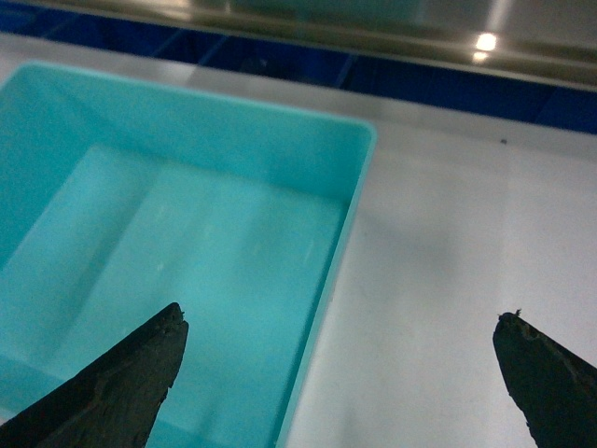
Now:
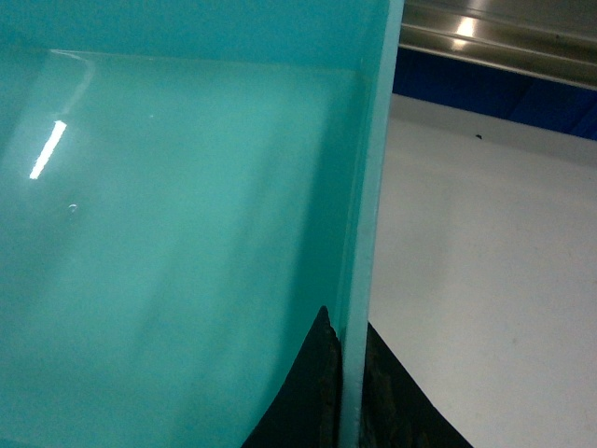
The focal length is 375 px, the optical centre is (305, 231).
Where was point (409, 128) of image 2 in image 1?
[434, 137]
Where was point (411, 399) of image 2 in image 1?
on the gripper
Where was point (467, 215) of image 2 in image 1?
[492, 218]
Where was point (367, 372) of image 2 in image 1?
on the gripper
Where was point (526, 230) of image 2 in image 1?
[551, 231]
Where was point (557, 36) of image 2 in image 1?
[575, 46]
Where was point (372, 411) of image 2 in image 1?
on the gripper
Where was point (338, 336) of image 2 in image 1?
on the gripper
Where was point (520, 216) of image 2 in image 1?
[545, 217]
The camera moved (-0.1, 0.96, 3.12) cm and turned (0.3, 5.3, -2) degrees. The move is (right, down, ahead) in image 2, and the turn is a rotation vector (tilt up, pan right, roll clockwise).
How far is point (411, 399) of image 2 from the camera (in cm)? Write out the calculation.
Same point in image 1: it moves with the camera, so can't triangulate
Depth by eye ≈ 6.9 cm
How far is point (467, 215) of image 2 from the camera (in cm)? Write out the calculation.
Same point in image 1: (492, 218)
Lens distortion: small
With the camera's turn undone = (492, 218) rotated by (-0.3, -5.3, 2) degrees = (451, 226)
Parallax in x = 451 - 467 = -16 px
Pixels from centre = 451 - 305 = 146 px
Depth = (focal length · move right - pixels from centre · move ahead) / parallax = (375 · (-0.1) - 146 · 3.12) / (-16) = (-37.5 - 455.52) / (-16) = -493.02 / (-16) = 30.8 cm
